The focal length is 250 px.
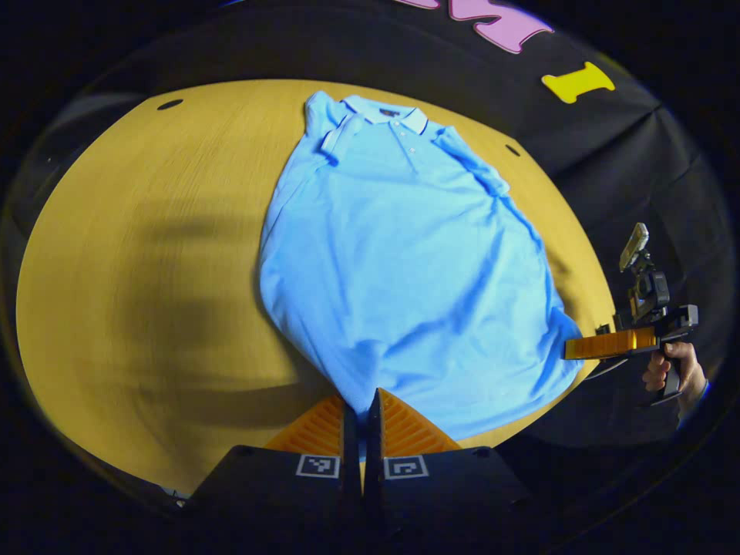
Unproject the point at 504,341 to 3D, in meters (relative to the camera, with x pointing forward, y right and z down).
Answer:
(0.201, 0.127, 0.068)

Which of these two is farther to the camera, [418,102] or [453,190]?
[418,102]

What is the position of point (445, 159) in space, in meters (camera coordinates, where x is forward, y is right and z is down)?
(0.325, 0.115, -0.204)

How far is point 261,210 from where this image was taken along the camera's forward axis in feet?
0.612

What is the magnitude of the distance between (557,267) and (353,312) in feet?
1.155

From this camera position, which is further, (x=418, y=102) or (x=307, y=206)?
(x=418, y=102)

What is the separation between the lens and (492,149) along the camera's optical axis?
45.3 centimetres

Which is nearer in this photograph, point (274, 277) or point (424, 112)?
point (274, 277)

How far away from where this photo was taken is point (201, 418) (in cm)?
10.4

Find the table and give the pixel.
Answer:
[142, 254]

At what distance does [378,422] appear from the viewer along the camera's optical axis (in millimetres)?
98

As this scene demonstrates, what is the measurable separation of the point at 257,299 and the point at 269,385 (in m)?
0.066

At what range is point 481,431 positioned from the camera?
156 mm

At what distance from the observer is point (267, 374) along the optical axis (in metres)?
0.135

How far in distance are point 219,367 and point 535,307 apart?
1.024ft

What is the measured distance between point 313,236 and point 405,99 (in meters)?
0.528

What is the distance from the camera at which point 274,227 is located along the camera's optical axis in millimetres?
176

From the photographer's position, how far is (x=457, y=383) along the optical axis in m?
0.166
